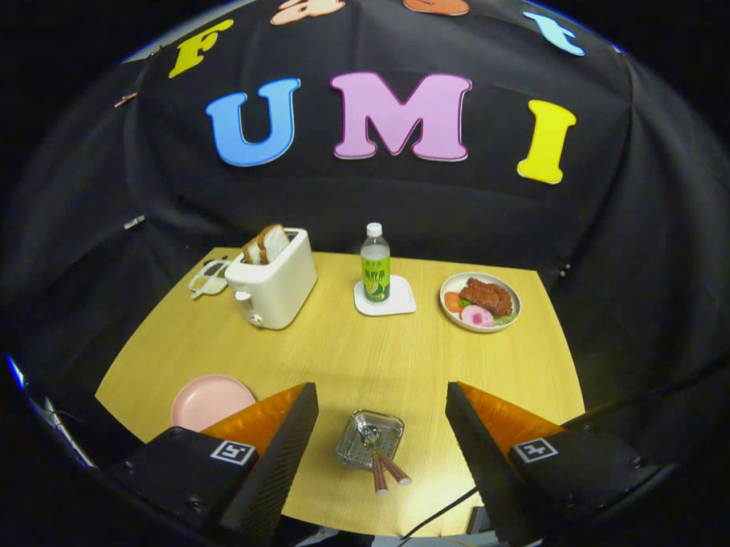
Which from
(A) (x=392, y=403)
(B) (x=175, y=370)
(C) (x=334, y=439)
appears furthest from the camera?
(B) (x=175, y=370)

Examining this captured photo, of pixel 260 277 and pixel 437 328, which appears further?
pixel 437 328

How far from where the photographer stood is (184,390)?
0.39 metres

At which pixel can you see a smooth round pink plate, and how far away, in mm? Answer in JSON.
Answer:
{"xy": [210, 400], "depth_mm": 395}

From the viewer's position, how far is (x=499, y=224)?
70.9 centimetres

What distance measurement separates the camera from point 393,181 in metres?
0.68

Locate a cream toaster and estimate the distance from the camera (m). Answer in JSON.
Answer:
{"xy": [272, 286], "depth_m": 0.503}

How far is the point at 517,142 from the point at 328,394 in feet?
2.64

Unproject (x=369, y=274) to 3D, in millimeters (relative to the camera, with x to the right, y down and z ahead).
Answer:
(8, 3, 573)

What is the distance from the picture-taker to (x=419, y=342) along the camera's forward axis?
1.699ft

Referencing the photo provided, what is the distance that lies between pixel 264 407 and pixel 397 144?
689 millimetres

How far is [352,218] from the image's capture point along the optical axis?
0.79m

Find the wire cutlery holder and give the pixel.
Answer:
(369,437)

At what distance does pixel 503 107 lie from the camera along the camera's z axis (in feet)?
1.52

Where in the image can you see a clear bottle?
(375,265)

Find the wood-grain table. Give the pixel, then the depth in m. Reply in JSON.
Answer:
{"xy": [362, 354], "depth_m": 0.503}

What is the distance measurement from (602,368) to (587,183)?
2.414ft

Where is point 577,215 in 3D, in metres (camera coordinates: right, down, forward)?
(0.667, -0.229, 0.616)

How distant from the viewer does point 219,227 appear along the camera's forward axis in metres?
0.89

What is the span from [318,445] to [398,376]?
0.21 metres

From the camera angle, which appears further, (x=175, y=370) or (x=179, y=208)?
(x=179, y=208)

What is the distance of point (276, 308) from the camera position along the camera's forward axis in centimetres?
53.6

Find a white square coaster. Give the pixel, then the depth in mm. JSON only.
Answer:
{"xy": [401, 297], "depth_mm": 631}
